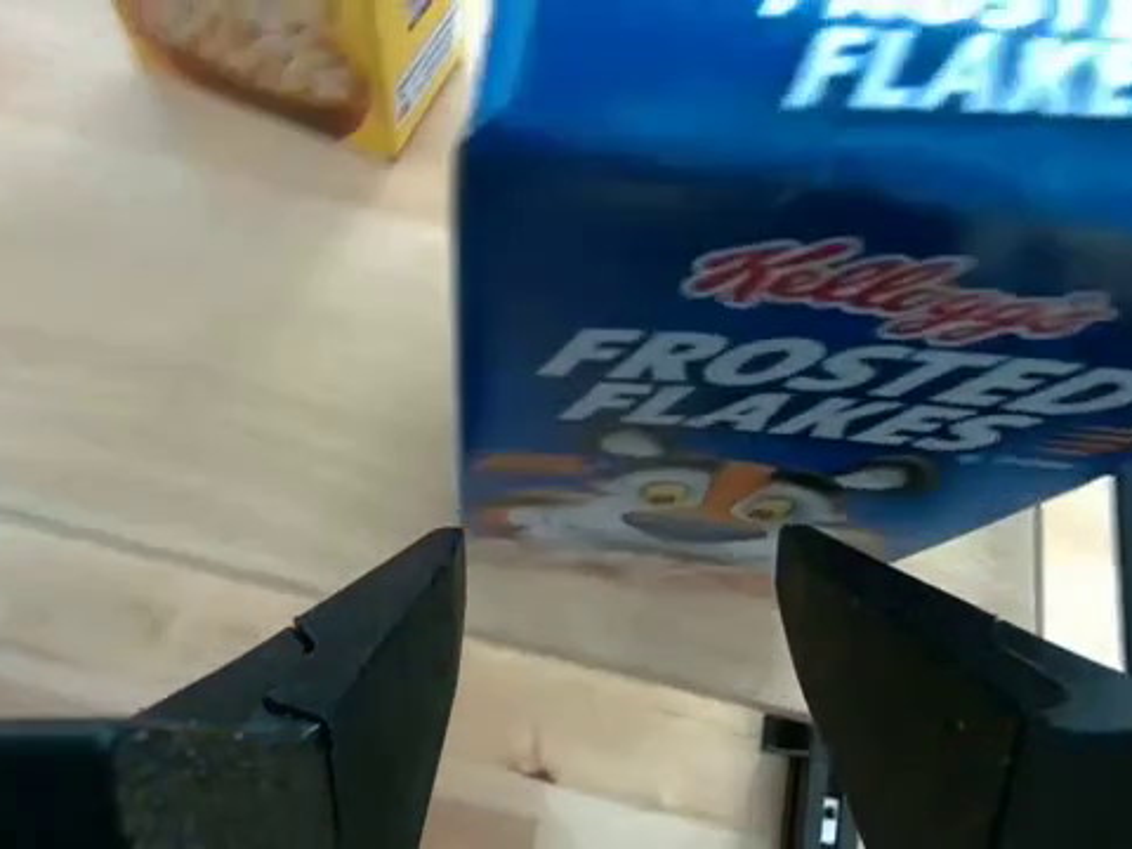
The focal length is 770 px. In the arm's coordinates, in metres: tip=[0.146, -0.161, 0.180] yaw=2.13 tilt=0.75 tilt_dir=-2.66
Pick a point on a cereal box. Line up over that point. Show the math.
Cereal box: at (883, 234)
Spot straight below the gripper: (593, 610)
Gap right in the picture ≈ 0.008 m
Gap up in the picture ≈ 0.009 m
Picture right, in the arm's axes = (cos(yaw), sin(yaw)) = (cos(2.13), sin(2.13)) = (-0.531, 0.848)
Picture up, in the arm's axes = (-sin(yaw), cos(yaw)) = (-0.848, -0.531)
Move = gap right × picture right + gap up × picture up = 0.008 × (-0.531, 0.848) + 0.009 × (-0.848, -0.531) = (-0.012, 0.002) m
Goal = tip + move = (0.146, -0.161) + (-0.012, 0.002) = (0.134, -0.159) m
Length of the move = √((-0.012)² + 0.002²) = 0.012 m
Lined up to begin with (within 0.02 m)? 0.012 < 0.02, so yes
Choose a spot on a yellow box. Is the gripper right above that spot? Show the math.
Yellow box: at (343, 62)
Spot straight below the gripper: (593, 610)
Gap right in the picture ≈ -0.056 m
Gap up in the picture ≈ 0.110 m
Picture right, in the arm's axes = (cos(yaw), sin(yaw)) = (cos(2.13), sin(2.13)) = (-0.531, 0.848)
Picture up, in the arm's axes = (-sin(yaw), cos(yaw)) = (-0.848, -0.531)
Move = gap right × picture right + gap up × picture up = -0.056 × (-0.531, 0.848) + 0.110 × (-0.848, -0.531) = (-0.064, -0.106) m
Goal = tip + move = (0.146, -0.161) + (-0.064, -0.106) = (0.082, -0.267) m
Length of the move = √((-0.064)² + (-0.106)²) = 0.124 m
Lined up (within 0.02 m)? 0.124 ≥ 0.02, so no
